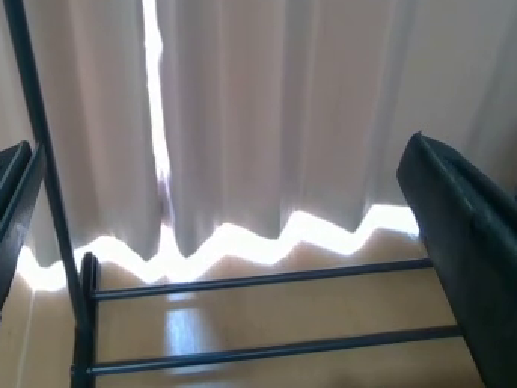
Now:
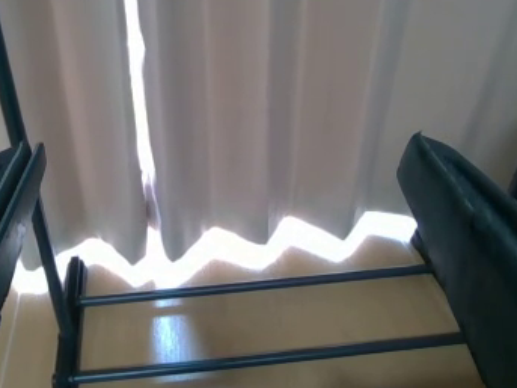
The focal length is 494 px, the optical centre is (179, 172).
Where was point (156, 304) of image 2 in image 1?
[169, 298]
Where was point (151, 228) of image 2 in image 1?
[164, 225]
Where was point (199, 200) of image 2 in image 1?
[212, 196]
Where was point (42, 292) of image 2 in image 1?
[59, 286]
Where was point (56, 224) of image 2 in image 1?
[73, 221]
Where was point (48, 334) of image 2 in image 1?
[66, 327]
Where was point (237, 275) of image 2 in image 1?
[248, 269]
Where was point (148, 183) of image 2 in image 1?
[163, 180]
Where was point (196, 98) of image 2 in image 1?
[210, 95]
